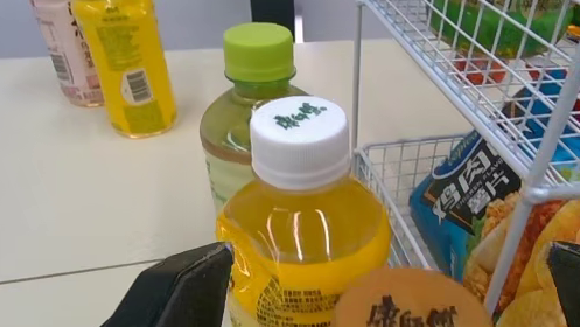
Let me know whether the lime cap at column 259, row 48 exceeds 6 centimetres in width. no
How wide does the hand have to open to take the white bottle cap at column 300, row 148? Roughly is fine. Write numbers in words. three centimetres
